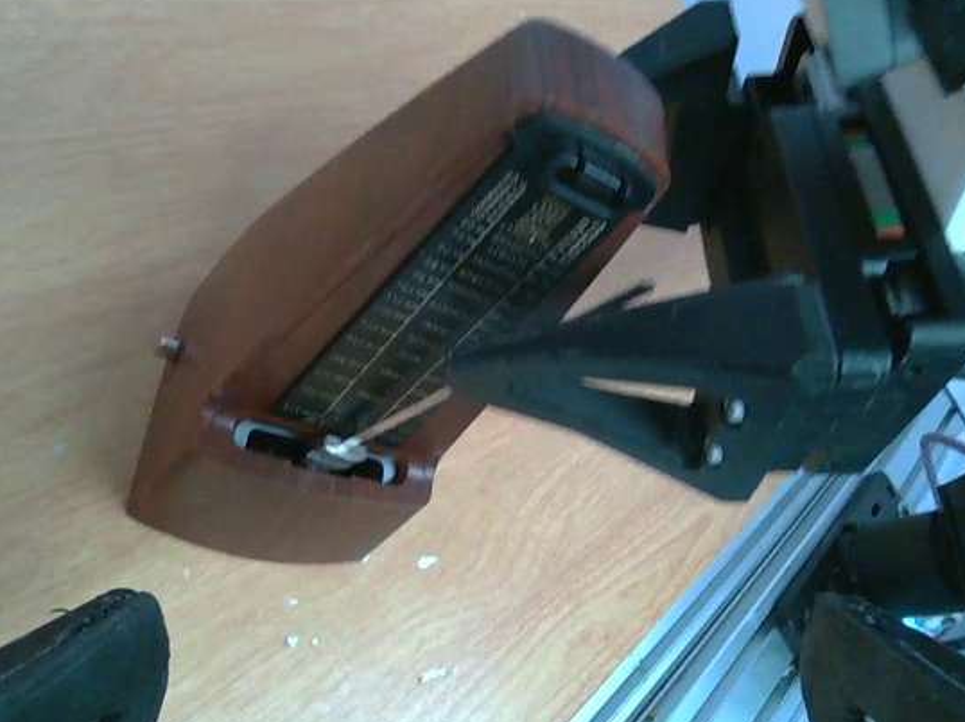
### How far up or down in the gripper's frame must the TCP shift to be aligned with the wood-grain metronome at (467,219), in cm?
3.9 centimetres up

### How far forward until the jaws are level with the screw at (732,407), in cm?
6.3 centimetres

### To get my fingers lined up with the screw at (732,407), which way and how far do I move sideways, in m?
0.053 metres to the right

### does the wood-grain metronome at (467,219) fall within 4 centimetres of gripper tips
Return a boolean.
false

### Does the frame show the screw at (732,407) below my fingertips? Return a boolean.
false

